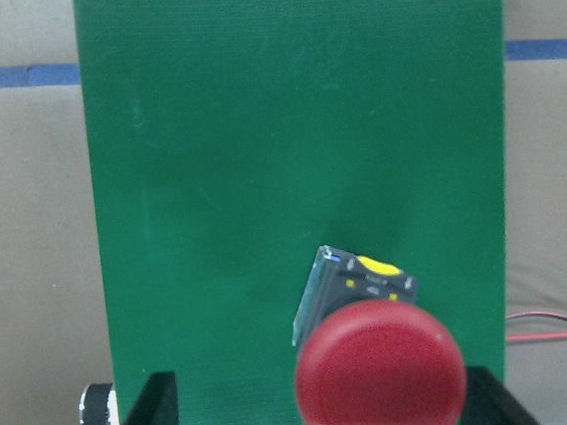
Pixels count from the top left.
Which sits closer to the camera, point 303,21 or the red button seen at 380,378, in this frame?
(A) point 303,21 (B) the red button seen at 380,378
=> B
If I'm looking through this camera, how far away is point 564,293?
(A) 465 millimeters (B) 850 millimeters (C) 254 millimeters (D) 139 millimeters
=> C
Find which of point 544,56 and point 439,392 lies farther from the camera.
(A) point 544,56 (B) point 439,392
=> A
